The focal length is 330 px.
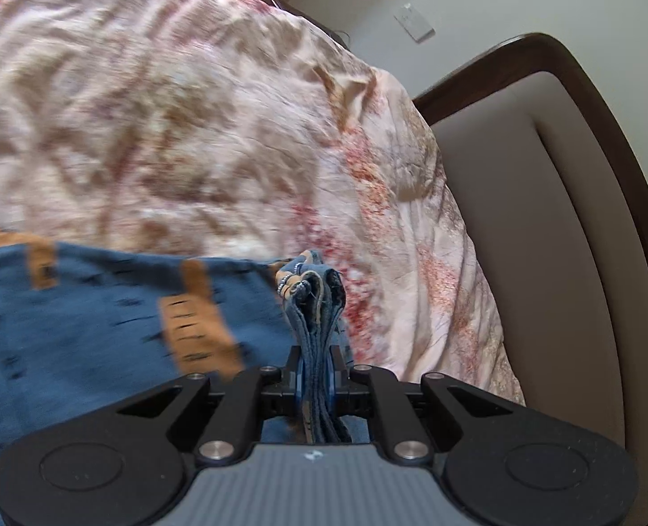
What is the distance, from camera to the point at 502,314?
72.5 cm

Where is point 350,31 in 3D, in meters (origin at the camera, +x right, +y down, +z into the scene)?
(0.108, -0.928, 1.098)

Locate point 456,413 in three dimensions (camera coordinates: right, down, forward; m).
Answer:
(0.034, 0.038, 0.073)

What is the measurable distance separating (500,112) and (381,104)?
1.152 ft

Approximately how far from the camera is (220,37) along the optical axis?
300 millimetres

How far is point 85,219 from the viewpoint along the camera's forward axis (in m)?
0.17

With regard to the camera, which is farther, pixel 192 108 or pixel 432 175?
pixel 432 175

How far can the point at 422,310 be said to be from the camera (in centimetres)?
41.1

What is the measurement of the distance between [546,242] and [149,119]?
0.79 m

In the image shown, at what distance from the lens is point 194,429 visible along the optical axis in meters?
0.08

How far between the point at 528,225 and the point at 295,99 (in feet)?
2.00

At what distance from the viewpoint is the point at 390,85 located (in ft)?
2.15

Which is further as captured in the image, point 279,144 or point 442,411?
point 279,144

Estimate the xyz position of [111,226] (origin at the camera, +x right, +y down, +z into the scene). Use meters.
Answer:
(-0.137, -0.025, 0.183)

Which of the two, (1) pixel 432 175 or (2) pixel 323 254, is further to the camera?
(1) pixel 432 175

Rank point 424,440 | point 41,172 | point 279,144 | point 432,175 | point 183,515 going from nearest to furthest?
point 183,515 < point 424,440 < point 41,172 < point 279,144 < point 432,175

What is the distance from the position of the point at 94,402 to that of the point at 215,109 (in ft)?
0.83

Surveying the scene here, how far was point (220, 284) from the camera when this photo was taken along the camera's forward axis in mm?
211

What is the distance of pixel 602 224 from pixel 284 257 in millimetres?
759

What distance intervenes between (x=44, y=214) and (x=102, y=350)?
0.09 metres

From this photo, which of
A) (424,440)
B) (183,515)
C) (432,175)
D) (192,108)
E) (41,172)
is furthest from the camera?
(432,175)

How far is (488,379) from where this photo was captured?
523 millimetres

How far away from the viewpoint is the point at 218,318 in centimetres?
20.0
